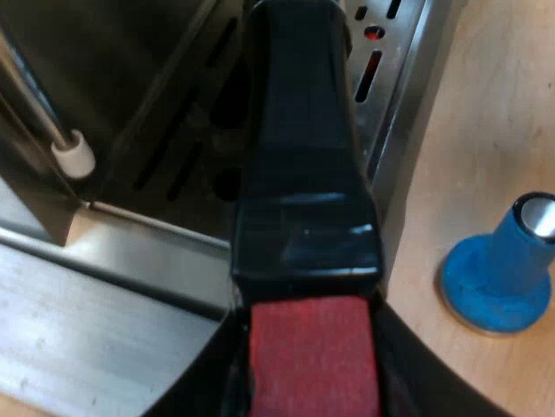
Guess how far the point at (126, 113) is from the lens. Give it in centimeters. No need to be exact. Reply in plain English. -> Relative to the camera, the point at (126, 113) sits at a depth of 25 centimeters.
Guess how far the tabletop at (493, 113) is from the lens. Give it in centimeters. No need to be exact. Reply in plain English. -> Relative to the camera, the tabletop at (493, 113) sits at a depth of 33 centimeters.
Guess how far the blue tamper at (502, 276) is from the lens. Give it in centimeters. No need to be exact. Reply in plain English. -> Relative to the camera, the blue tamper at (502, 276) sits at a depth of 23 centimeters.
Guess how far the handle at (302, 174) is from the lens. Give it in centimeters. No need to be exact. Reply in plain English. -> Relative to the camera, the handle at (302, 174) sits at a depth of 10 centimeters.
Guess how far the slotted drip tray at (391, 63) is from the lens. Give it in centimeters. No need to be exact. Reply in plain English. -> Relative to the camera, the slotted drip tray at (391, 63) sits at a depth of 28 centimeters.
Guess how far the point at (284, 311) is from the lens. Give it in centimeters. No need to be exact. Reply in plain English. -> Relative to the camera, the point at (284, 311) sits at a depth of 9 centimeters.
